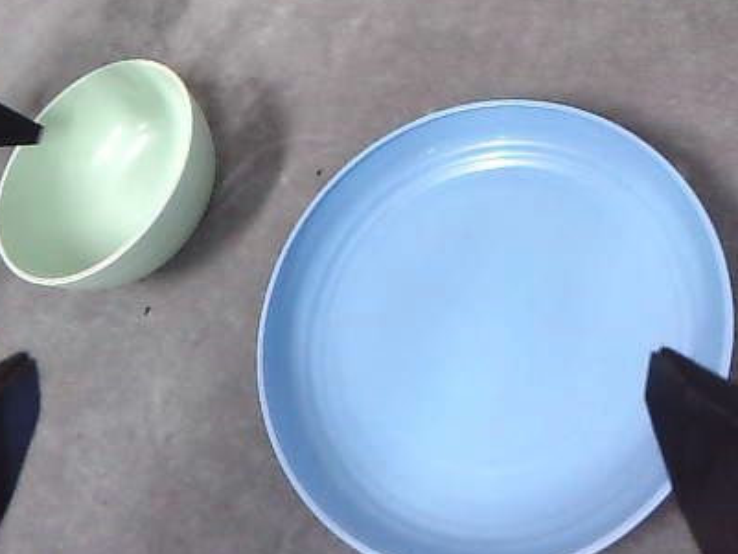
is a 50mm opening between the fingers too small for the green bowl at <103, 199>? True or false?

true

Which direction, right or left, gets the green bowl at <103, 199> over to the blue plate at <481, 282>?

right

